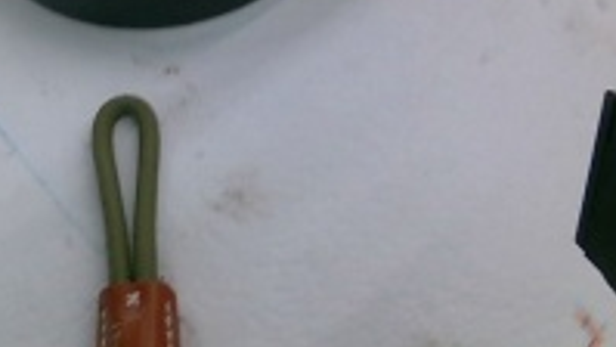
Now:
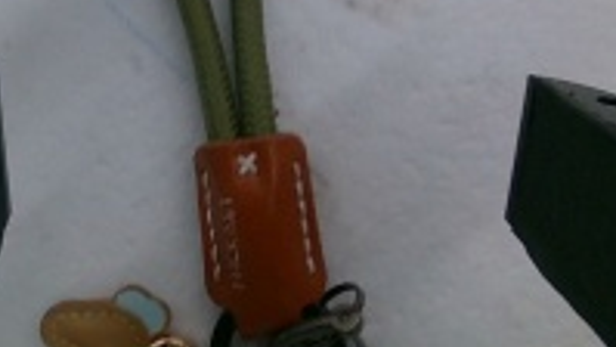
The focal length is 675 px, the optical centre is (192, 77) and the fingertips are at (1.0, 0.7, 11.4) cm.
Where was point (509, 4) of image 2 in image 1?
[322, 213]
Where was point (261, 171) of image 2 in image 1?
[142, 305]
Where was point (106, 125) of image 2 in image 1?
[39, 283]
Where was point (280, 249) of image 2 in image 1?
out of view
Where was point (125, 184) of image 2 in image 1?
[46, 327]
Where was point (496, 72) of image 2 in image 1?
[314, 257]
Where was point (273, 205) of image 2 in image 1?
[147, 329]
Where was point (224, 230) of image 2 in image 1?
out of view
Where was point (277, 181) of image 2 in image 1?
[153, 313]
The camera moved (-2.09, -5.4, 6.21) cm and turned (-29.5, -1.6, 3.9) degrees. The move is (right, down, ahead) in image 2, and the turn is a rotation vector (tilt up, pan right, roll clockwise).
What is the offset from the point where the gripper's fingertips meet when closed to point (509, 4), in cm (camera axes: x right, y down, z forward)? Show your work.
Match in image 1: (322, 213)
Lens distortion: small
Corrected for the turn = (322, 213) rotated by (29.5, 1.6, -3.9) degrees = (344, -154)
Shift in x = 344 − 509 = -165 px
Pixels from centre = 344 − 192 = 152 px
Depth = (focal length × move right − pixels from centre × move ahead) ÷ shift = (675 × (-2.09) − 152 × 6.21) ÷ (-165) = (-1410.75 − 943.92) ÷ (-165) = -2354.67 ÷ (-165) = 14.3 cm
Right of the camera = (x − centre x) × depth ÷ focal length = (509 − 192) × 14.3 ÷ 675 = 6.7 cm
Down from the camera = (y − centre y) × depth ÷ focal length = (4 − 77) × 14.3 ÷ 675 = -1.5 cm
From the fingertips = (right, down, depth) − fingertips = (6.7, -1.5, 14.3) − (1.0, 0.7, 11.4) = (5.7, -2.2, 2.9) cm
Would closing now pinch that exact spot? no
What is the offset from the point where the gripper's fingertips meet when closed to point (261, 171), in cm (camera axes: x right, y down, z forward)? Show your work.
Match in image 1: (142, 305)
Lens distortion: small
Corrected for the turn = (142, 305) rotated by (29.5, 1.6, -3.9) degrees = (166, -50)
Shift in y = -50 − 171 = -221 px
Pixels from centre = -50 − 77 = -127 px
Depth = (focal length × move down − pixels from centre × move ahead) ÷ shift = (675 × (-5.4) − (-127) × 6.21) ÷ (-221) = (-3645 − (-788.67)) ÷ (-221) = -2856.33 ÷ (-221) = 12.9 cm
Right of the camera = (x − centre x) × depth ÷ focal length = (261 − 192) × 12.9 ÷ 675 = 1.3 cm
Down from the camera = (y − centre y) × depth ÷ focal length = (171 − 77) × 12.9 ÷ 675 = 1.8 cm
From the fingertips = (right, down, depth) − fingertips = (1.3, 1.8, 12.9) − (1.0, 0.7, 11.4) = (0.3, 1.1, 1.5) cm
Would closing now pinch that exact spot? maybe
